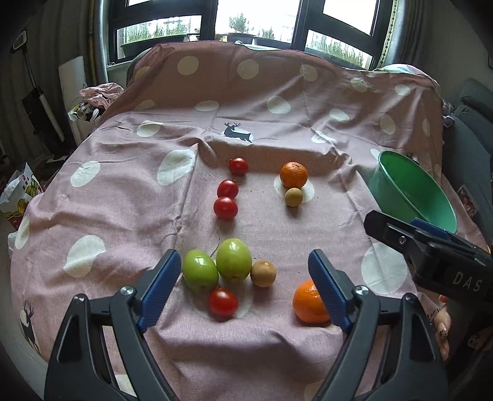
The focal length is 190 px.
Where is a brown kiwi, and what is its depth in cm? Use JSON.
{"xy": [262, 273], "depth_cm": 16.6}
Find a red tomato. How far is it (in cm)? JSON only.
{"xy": [222, 303], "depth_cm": 14.2}
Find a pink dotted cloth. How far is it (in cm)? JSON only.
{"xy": [123, 197], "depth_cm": 23.0}
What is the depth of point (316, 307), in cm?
13.2
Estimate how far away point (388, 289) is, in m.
0.160
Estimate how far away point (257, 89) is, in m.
0.481
